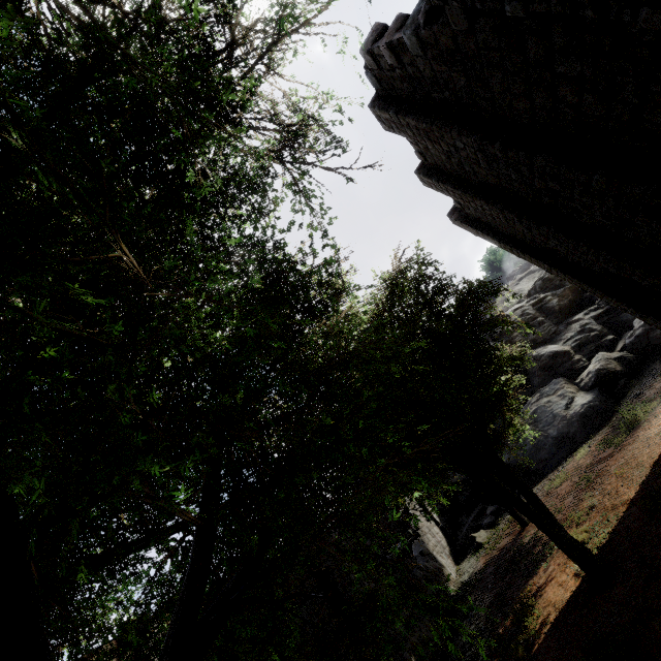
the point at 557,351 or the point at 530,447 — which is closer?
the point at 530,447

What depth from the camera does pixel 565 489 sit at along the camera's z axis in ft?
50.4

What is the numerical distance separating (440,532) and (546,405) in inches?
436

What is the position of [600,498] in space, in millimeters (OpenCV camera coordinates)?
(9698, 6026, 11867)

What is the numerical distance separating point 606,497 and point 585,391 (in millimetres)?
11116

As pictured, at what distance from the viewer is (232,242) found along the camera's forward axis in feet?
9.25

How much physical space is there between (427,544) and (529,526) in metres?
6.22

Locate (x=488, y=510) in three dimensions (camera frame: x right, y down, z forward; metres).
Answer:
(10.52, 12.04, 22.08)

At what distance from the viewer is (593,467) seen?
1466cm

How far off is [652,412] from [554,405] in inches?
284

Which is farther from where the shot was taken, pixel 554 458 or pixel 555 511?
pixel 554 458

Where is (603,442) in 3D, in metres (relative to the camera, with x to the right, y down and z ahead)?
(13.33, 5.47, 16.12)

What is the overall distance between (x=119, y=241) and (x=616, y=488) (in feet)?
51.9

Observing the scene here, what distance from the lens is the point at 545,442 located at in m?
20.6

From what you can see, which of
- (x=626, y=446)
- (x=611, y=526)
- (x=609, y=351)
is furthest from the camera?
(x=609, y=351)

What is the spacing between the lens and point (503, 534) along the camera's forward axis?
57.2ft

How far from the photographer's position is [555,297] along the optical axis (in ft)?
91.1

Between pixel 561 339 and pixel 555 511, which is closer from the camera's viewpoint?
pixel 555 511

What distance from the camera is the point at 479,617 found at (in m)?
12.1

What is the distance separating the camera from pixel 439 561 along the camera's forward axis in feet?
60.4

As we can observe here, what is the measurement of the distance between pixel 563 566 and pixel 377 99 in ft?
51.9

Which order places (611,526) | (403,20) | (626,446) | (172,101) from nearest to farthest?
(172,101), (403,20), (611,526), (626,446)

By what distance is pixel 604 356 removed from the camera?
20.6 metres
